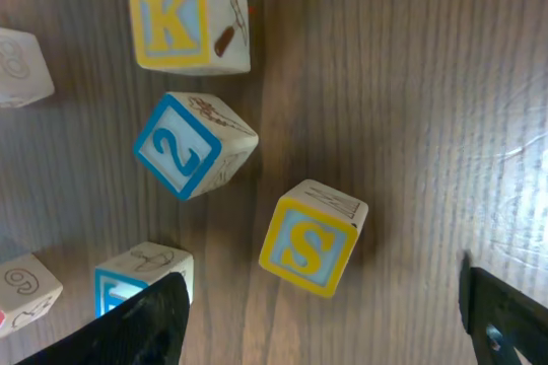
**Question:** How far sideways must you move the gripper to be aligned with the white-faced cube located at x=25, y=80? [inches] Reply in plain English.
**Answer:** Relative to the jaws, the side-to-side position of the white-faced cube located at x=25, y=80 is 5.6 in left.

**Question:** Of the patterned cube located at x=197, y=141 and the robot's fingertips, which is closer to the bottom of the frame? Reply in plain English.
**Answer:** The robot's fingertips are nearer the bottom of the frame than the patterned cube located at x=197, y=141.

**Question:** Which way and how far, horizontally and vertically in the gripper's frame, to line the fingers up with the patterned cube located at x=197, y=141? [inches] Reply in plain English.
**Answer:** Aligning the claw with the patterned cube located at x=197, y=141 in the gripper's own frame takes 1.8 in left and 1.4 in up.

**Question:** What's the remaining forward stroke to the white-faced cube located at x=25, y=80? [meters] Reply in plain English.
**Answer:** Measured along the approach axis, the fingertips are short of the white-faced cube located at x=25, y=80 by 0.090 m.

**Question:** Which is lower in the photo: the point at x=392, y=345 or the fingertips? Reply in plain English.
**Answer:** In the photo, the point at x=392, y=345 appears lower than the fingertips.

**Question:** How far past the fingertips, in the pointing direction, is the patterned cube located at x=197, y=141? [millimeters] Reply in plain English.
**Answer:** Counting only the direction the gripper points, the patterned cube located at x=197, y=141 is ahead of the jaw tips by 42 mm.

